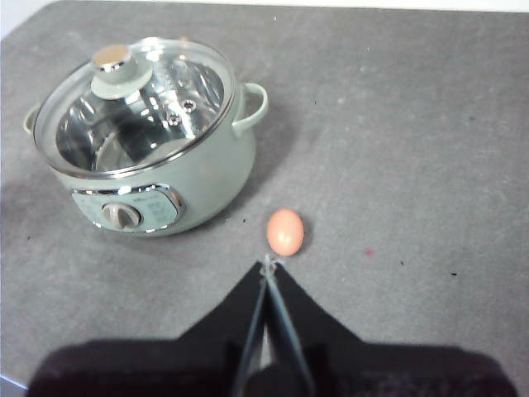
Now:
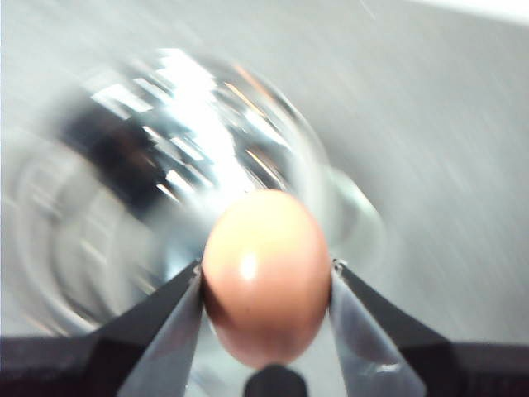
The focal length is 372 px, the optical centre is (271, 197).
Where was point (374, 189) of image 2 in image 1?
[283, 117]
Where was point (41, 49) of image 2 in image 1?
[28, 77]
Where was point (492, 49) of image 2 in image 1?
[353, 26]
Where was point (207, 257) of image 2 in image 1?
moved
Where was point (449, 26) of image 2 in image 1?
[324, 17]
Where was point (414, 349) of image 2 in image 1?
on the gripper
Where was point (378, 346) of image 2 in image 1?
on the gripper
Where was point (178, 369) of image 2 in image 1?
on the gripper
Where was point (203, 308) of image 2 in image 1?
on the gripper
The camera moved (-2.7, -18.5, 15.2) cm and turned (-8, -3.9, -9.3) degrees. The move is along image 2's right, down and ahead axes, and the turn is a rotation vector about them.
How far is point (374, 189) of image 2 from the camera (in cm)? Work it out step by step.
Match in image 1: (283, 117)
Lens distortion: small
Corrected for the turn = (283, 117) rotated by (8, 3.9, 9.3) degrees = (327, 65)
Shift in y = 65 - 189 = -124 px
Pixels from centre = 65 - 197 = -132 px
Depth = (focal length * move down - pixels from centre * move ahead) / shift = (372 * (-18.5) - (-132) * 15.2) / (-124) = (-6882 - (-2006.4)) / (-124) = -4875.6 / (-124) = 39.3 cm
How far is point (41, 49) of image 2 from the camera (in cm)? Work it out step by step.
Match in image 1: (28, 77)
Lens distortion: small
Corrected for the turn = (28, 77) rotated by (8, 3.9, 9.3) degrees = (76, -15)
Shift in y = -15 - 49 = -64 px
Pixels from centre = -15 - 197 = -212 px
Depth = (focal length * move down - pixels from centre * move ahead) / shift = (372 * (-18.5) - (-212) * 15.2) / (-64) = (-6882 - (-3222.4)) / (-64) = -3659.6 / (-64) = 57.2 cm
